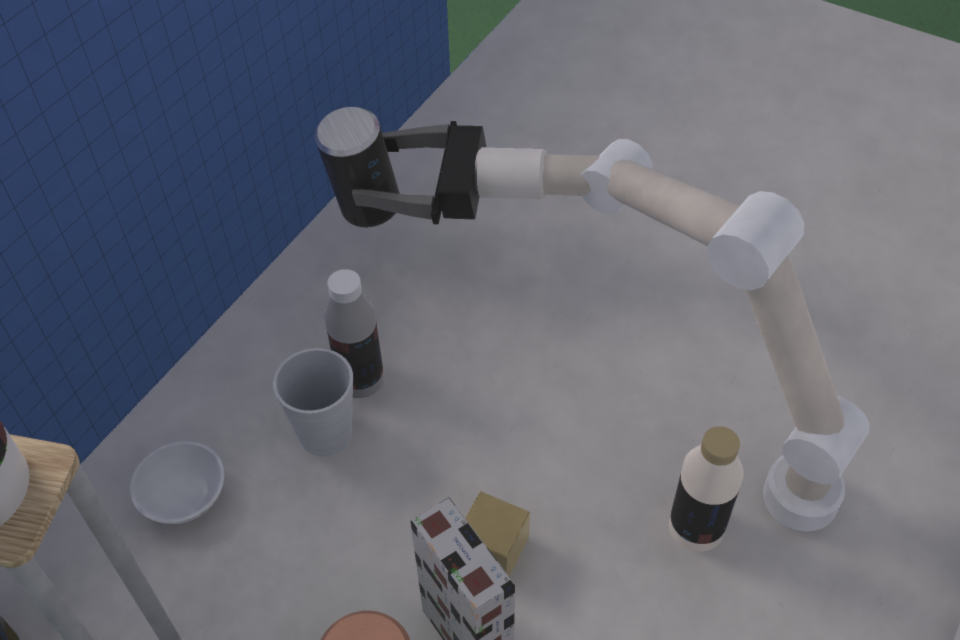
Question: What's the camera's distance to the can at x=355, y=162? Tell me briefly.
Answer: Around 1082 millimetres.

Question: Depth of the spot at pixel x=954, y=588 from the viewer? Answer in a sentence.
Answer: The camera is 969 millimetres from the spot at pixel x=954, y=588.

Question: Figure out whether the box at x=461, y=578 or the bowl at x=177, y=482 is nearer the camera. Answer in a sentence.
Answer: The box is in front.

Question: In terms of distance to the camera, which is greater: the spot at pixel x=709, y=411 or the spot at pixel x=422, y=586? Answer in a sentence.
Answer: My answer is the spot at pixel x=709, y=411.

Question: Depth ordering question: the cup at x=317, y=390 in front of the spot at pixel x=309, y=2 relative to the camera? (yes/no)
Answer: yes

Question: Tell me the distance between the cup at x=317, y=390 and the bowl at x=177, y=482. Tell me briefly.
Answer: Looks like 158 millimetres.

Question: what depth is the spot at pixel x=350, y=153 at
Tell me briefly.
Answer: About 1072 millimetres from the camera.

